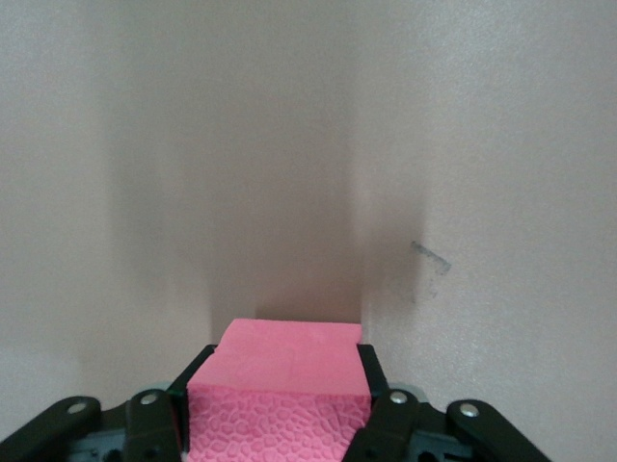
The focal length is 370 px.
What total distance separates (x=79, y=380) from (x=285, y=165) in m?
0.161

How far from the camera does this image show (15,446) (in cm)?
9.1

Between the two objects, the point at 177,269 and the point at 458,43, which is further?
the point at 177,269

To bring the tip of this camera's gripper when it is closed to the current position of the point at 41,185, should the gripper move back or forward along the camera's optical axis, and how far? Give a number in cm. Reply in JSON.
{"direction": "forward", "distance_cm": 2.3}

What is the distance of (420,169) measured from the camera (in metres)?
0.159

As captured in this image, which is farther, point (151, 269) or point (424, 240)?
point (151, 269)

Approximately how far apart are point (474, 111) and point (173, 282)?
0.157 meters

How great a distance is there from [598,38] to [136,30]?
19.4cm

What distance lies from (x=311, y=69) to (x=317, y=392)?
0.421 ft

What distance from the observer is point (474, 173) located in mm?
156

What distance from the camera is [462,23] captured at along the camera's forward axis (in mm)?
150

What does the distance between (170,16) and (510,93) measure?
0.497ft

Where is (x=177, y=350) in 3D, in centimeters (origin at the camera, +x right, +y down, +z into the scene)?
(-6.7, 5.8, 18.7)

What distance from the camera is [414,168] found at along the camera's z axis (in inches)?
6.28

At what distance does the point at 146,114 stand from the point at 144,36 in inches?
1.37

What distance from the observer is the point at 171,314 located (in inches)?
7.30

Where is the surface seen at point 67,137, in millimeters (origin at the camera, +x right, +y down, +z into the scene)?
(-120, -48, 182)

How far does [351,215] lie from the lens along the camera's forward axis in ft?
0.545

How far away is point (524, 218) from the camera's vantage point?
15.5 centimetres

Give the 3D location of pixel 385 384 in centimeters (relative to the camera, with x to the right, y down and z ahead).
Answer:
(2.4, 5.0, 12.4)

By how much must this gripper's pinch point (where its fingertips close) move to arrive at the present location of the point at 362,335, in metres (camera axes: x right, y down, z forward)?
(0.034, -0.016, 0.008)

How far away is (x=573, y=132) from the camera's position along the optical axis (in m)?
0.149

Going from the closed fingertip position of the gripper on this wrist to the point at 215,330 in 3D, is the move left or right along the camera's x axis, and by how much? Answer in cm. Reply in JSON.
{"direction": "left", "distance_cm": 3.7}

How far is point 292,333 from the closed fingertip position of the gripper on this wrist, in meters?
0.026

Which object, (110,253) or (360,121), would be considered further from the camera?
(110,253)
